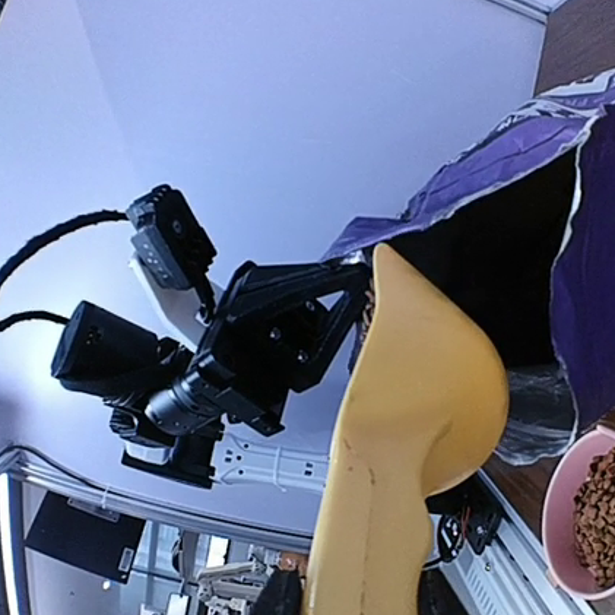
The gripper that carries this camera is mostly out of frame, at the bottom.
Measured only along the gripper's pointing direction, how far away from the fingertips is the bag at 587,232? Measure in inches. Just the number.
3.0

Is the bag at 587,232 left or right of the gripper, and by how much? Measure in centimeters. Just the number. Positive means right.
7.2

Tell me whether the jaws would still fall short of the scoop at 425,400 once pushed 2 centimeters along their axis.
Yes.

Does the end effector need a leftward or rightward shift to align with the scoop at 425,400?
right

